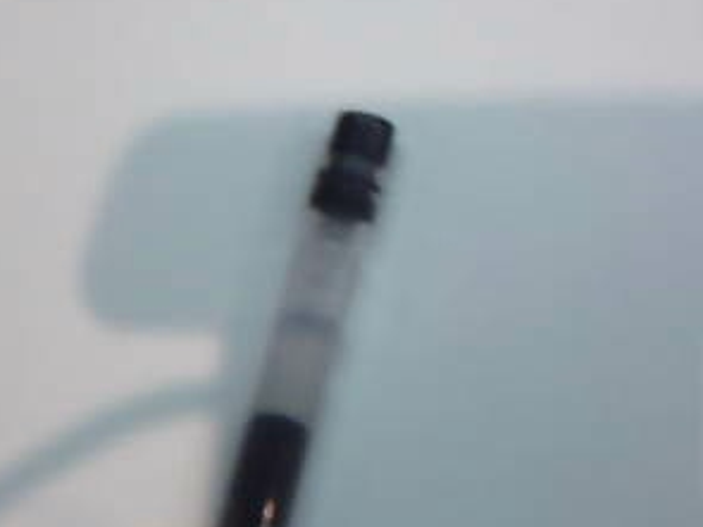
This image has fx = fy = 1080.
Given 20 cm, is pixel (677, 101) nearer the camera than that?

yep

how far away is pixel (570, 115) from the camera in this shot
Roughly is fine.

The depth is 13 cm.

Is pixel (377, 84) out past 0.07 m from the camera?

yep

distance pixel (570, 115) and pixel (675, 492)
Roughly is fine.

~4 cm

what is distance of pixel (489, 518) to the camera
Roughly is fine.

About 12 cm from the camera.

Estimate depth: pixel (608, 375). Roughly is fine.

Roughly 12 cm from the viewpoint.

